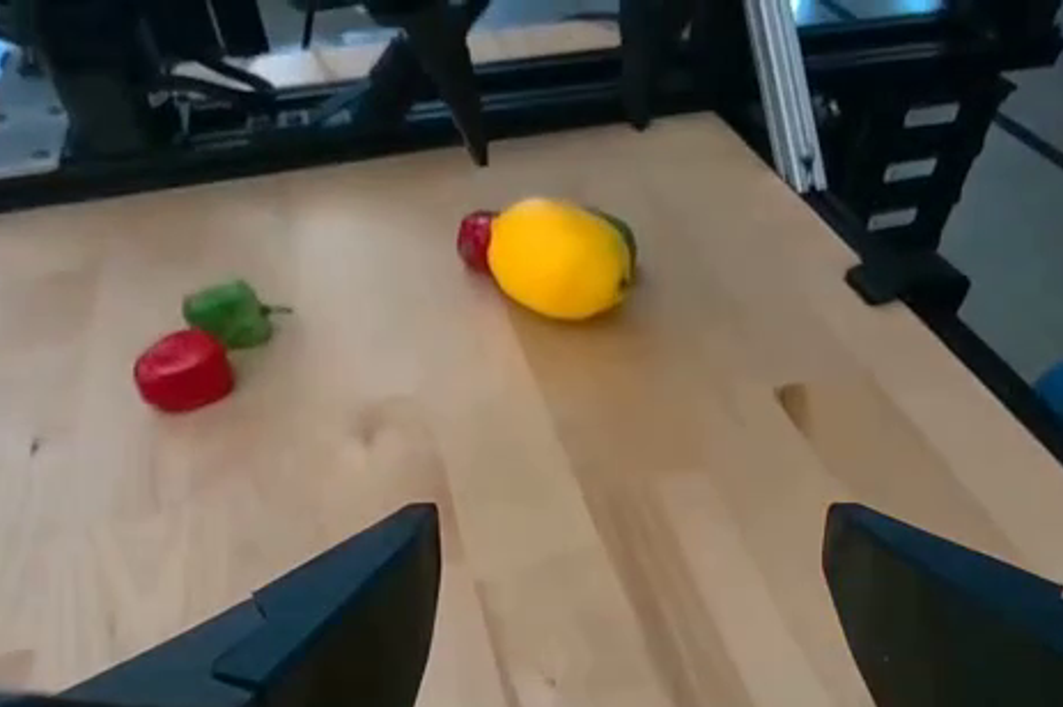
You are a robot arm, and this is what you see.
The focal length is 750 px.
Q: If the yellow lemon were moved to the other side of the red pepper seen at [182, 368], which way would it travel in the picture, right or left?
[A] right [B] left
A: B
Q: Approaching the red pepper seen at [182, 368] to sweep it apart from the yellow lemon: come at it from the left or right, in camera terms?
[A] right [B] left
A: A
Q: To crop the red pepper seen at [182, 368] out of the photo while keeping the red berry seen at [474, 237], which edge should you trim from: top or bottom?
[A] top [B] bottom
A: B
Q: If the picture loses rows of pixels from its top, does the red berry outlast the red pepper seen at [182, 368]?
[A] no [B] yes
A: A
